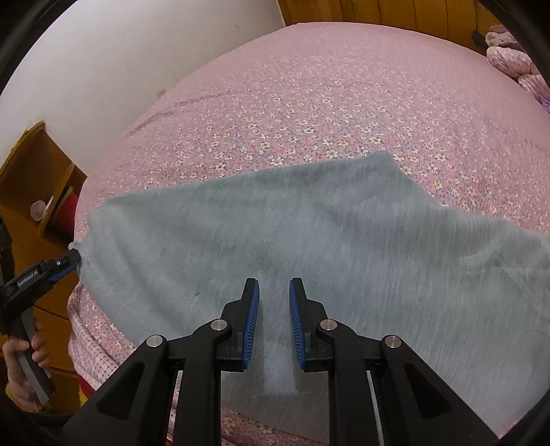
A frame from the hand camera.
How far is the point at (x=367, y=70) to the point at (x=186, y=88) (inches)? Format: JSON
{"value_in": 17.2}

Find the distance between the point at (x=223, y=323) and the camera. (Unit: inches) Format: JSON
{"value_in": 3.1}

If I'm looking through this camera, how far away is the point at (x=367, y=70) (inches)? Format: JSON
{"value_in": 10.8}

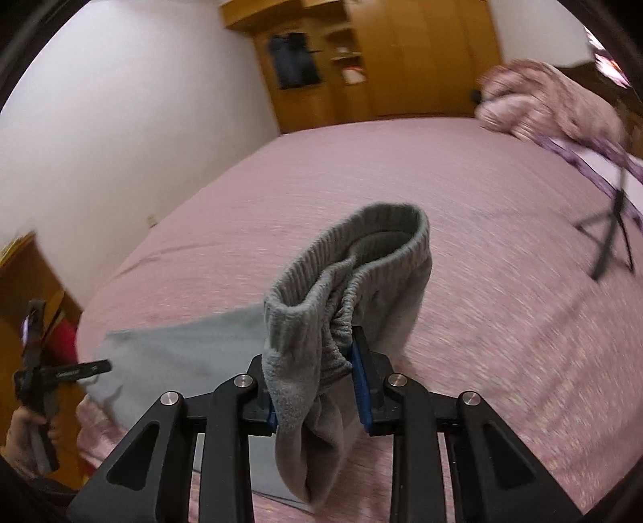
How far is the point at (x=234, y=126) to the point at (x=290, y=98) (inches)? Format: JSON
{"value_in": 36.6}

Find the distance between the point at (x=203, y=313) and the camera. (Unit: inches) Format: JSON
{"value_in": 11.8}

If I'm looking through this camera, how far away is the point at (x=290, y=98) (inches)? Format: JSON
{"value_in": 96.5}

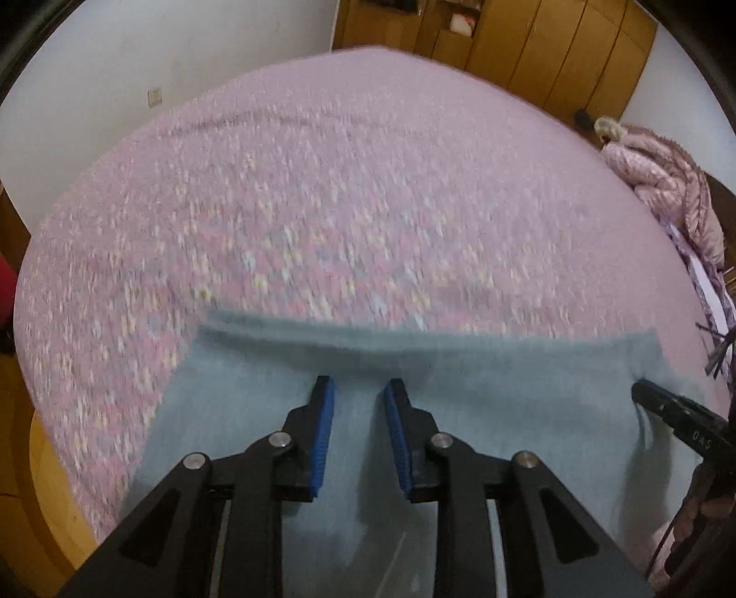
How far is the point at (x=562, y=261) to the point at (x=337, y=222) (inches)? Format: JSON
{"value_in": 6.5}

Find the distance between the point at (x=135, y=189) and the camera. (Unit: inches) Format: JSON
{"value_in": 5.3}

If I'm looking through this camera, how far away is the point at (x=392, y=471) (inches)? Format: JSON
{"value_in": 3.5}

